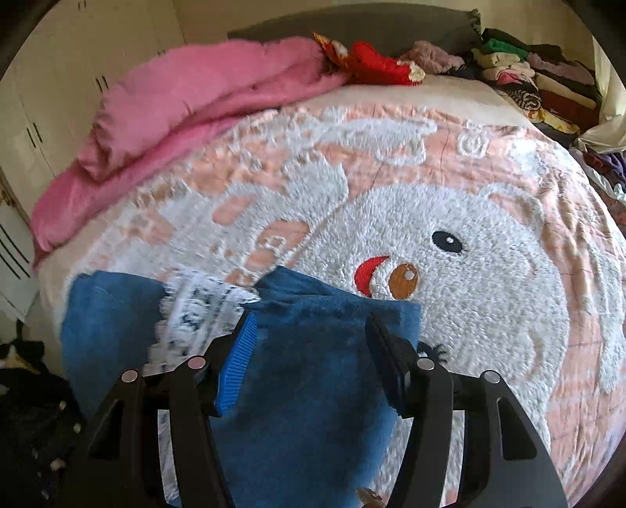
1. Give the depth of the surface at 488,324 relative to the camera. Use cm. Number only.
13.1
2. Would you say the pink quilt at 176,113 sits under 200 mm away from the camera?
No
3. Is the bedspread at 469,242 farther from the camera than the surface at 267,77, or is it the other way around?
surface at 267,77
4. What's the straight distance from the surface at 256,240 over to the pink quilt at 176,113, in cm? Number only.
41.4
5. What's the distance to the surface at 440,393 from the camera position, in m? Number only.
0.058
